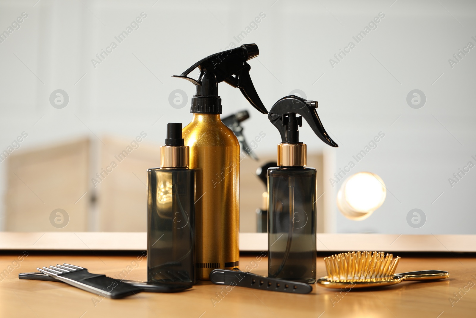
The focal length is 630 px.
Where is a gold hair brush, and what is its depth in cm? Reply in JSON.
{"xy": [370, 271], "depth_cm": 62.2}
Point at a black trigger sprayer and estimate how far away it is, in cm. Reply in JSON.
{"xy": [294, 194], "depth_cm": 64.4}
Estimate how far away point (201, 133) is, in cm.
67.0
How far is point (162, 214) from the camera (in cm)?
63.1
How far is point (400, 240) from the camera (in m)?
0.802
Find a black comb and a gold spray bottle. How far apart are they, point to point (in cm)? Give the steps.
Black comb: at (90, 281), depth: about 62.5 cm
Gold spray bottle: at (217, 158), depth: about 66.7 cm
Offset across the image: about 17.4 cm
Depth offset = 66.7 - 62.5 = 4.2 cm
Distance = sqrt(offset across the image^2 + depth offset^2) = sqrt(17.4^2 + 4.2^2) = 17.9 cm
